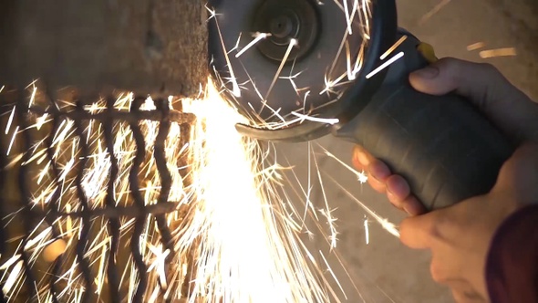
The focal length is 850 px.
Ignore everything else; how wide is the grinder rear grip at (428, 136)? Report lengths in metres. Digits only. 0.078
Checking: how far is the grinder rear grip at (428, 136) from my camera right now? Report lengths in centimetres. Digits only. 66.0
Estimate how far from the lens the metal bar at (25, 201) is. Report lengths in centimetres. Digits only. 60.1
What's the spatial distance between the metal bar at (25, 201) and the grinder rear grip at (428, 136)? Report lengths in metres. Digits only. 0.304
